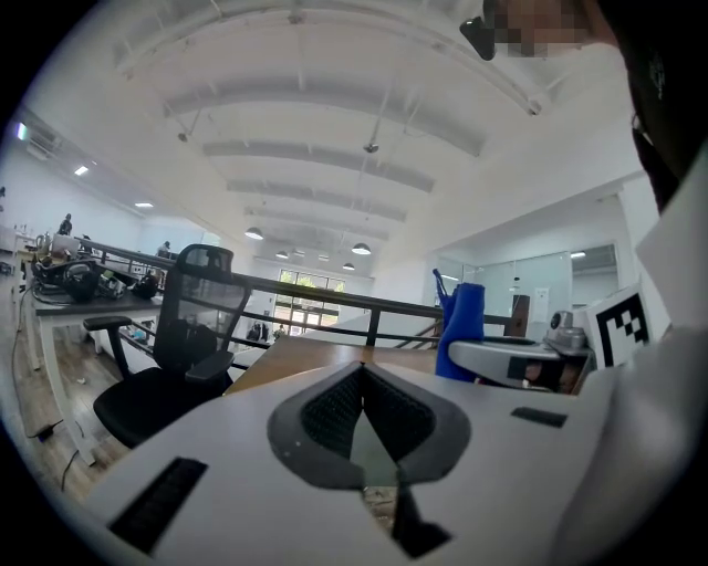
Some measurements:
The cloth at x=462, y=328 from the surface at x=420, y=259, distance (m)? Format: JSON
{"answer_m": 3.98}

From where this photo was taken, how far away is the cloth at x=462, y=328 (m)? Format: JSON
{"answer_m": 0.15}

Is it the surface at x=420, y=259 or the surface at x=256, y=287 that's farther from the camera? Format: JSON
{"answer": "surface at x=420, y=259"}

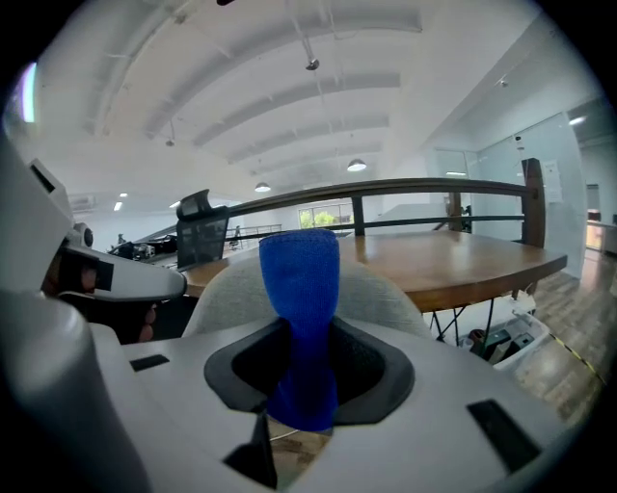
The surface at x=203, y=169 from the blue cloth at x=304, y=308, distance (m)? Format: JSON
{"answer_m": 5.36}

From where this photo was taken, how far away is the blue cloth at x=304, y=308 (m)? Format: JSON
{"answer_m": 0.09}

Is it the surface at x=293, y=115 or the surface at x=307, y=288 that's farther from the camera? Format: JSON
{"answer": "surface at x=293, y=115"}

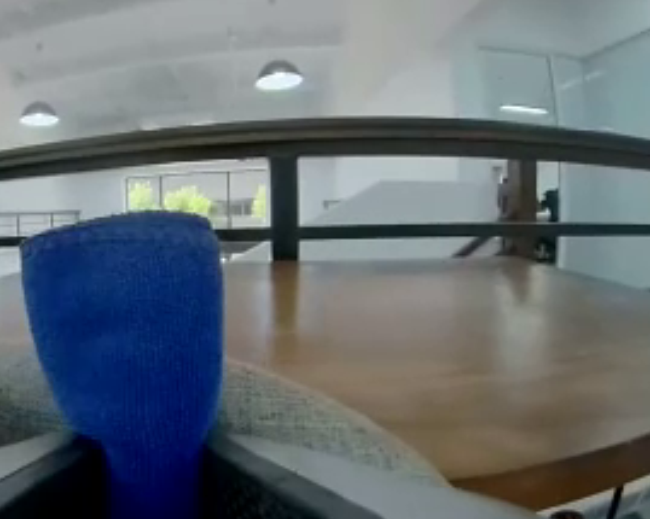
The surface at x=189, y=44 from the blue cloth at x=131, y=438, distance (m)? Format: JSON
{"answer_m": 5.44}

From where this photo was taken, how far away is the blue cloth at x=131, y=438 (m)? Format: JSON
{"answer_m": 0.08}

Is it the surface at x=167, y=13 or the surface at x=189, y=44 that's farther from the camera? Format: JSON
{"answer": "surface at x=189, y=44"}

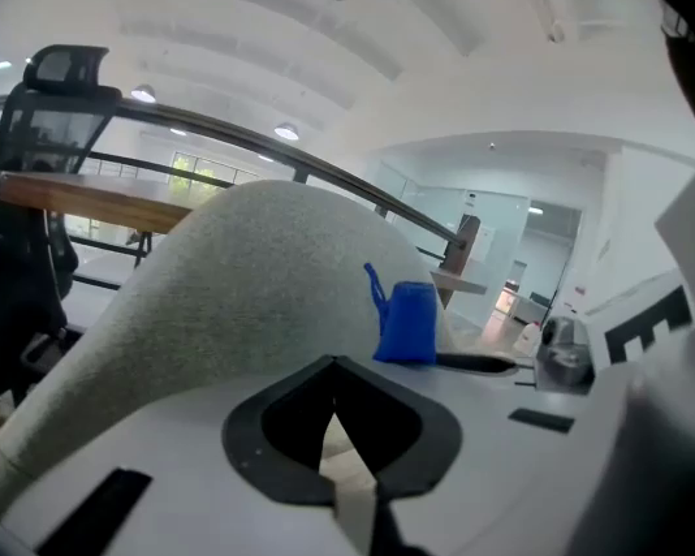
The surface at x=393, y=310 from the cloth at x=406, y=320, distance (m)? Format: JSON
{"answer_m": 0.01}

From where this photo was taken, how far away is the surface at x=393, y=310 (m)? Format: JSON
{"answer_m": 0.13}

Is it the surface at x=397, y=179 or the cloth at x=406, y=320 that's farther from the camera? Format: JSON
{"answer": "surface at x=397, y=179"}

